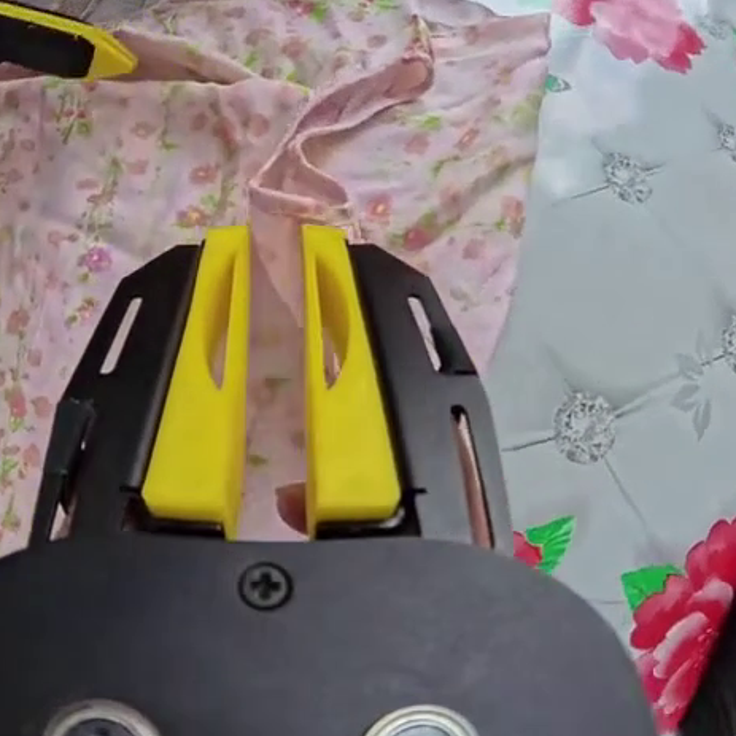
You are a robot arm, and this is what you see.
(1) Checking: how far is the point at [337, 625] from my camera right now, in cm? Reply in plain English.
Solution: From the viewpoint of this photo, the point at [337, 625] is 5.1 cm away.
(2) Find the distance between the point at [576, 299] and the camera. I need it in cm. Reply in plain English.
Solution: In this image, the depth of the point at [576, 299] is roughly 27.3 cm.
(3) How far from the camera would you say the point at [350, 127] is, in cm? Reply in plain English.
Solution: Along the camera's viewing axis, the point at [350, 127] is 26.0 cm out.
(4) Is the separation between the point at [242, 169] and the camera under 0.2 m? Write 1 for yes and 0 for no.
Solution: 0
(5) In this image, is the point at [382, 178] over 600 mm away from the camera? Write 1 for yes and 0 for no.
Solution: 0
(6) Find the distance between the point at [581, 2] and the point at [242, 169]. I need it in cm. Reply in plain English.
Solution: The distance of the point at [581, 2] from the point at [242, 169] is about 36.6 cm.
